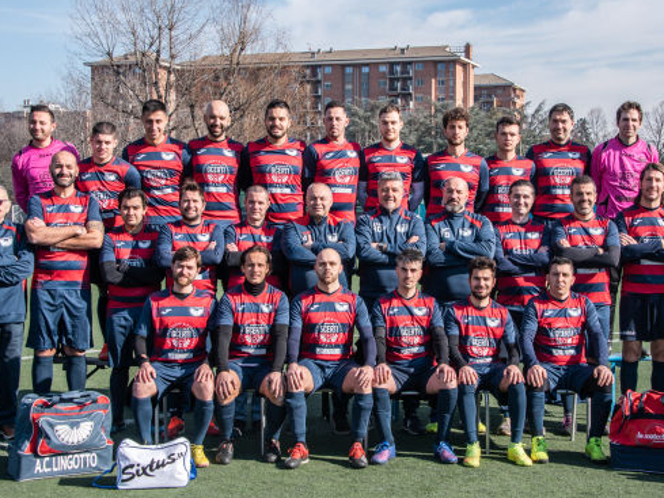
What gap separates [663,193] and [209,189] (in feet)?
11.8

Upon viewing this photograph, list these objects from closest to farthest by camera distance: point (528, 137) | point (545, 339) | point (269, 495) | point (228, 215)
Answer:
point (269, 495) < point (545, 339) < point (228, 215) < point (528, 137)

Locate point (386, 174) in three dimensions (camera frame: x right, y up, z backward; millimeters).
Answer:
(420, 577, -5804)

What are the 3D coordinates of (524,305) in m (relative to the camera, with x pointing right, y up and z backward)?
(1.49, -0.44, -5.77)

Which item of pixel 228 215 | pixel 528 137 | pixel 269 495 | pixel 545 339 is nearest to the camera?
pixel 269 495

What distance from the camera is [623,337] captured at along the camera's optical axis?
5654 millimetres

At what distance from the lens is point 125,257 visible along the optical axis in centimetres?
568

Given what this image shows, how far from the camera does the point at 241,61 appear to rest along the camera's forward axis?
26.4 metres

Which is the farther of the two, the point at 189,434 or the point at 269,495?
the point at 189,434

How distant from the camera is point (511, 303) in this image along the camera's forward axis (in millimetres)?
5806

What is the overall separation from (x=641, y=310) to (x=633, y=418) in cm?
114

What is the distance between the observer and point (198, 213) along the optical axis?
5.70m

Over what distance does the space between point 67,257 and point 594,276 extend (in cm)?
395

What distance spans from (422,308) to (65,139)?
30.4m

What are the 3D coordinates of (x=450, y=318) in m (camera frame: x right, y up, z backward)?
(0.84, -0.49, -5.30)

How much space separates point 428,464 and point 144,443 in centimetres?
184

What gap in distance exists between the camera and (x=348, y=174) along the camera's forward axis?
6356mm

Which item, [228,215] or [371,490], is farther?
[228,215]

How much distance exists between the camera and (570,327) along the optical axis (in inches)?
207

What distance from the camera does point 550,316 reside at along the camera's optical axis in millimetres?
5274

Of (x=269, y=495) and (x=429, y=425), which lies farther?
(x=429, y=425)

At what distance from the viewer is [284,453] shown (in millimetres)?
5173

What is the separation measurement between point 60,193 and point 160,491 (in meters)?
2.48
